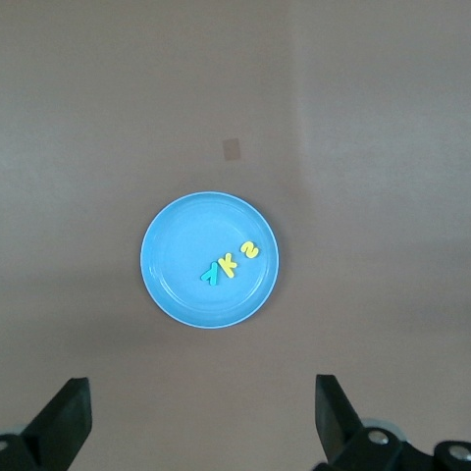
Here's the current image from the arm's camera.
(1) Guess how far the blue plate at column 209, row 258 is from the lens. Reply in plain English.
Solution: Maybe 56.2 centimeters.
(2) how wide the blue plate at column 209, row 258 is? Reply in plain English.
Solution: 19.9 centimeters wide.
